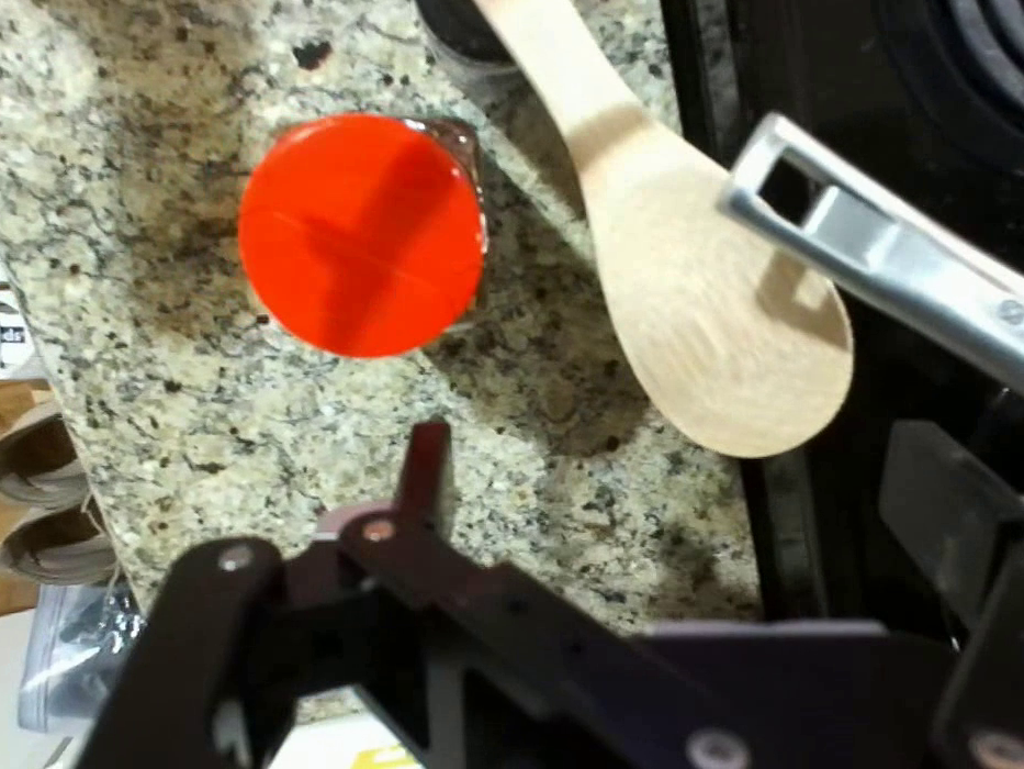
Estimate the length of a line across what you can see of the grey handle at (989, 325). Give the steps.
Real size ≈ 2.1 cm
Edge pixels: (967, 360), (1021, 276)
Apparent size = √((1021 − 967)² + (360 − 276)²) = 100 px
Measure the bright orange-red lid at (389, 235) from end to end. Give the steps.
Real size ≈ 5.5 cm
Edge pixels: (238, 235), (481, 235)
Apparent size = 481 − 238 = 243 px
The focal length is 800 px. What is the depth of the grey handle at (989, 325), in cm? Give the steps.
Depth = focal length × real size / apparent size = 800 × 2.1 / 100 = 16.8 cm
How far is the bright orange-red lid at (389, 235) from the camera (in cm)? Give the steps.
Depth = focal length × real size / apparent size = 800 × 5.5 / 243 = 18.1 cm
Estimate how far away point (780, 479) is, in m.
0.311
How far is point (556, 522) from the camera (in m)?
0.362
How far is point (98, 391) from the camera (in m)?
0.336
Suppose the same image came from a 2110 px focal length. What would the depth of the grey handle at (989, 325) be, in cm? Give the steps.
Depth = focal length × real size / apparent size = 2110 × 2.1 / 100 = 44.3 cm
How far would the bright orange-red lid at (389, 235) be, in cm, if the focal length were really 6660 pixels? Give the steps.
Depth = focal length × real size / apparent size = 6660 × 5.5 / 243 = 150.7 cm
